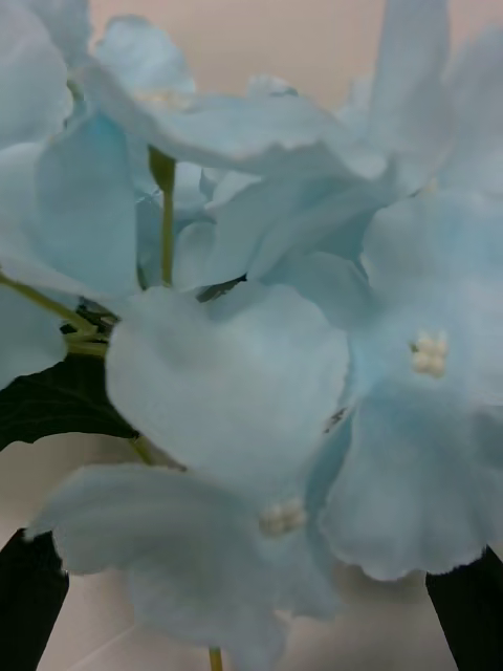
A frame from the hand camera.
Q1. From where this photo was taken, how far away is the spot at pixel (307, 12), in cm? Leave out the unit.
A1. 14.9

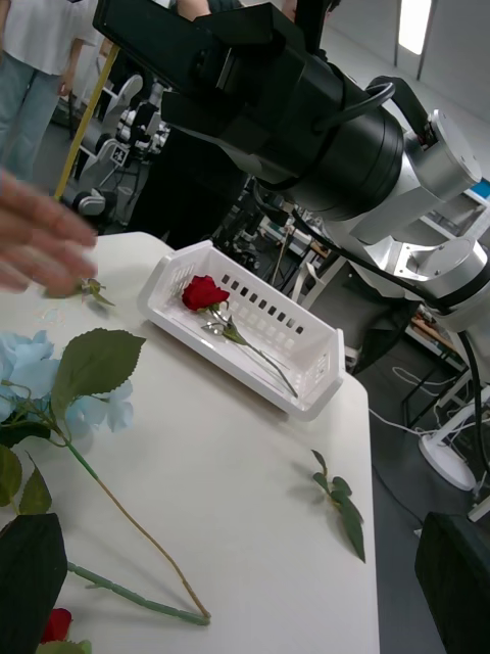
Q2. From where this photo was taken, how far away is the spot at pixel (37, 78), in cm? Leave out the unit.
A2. 218.6

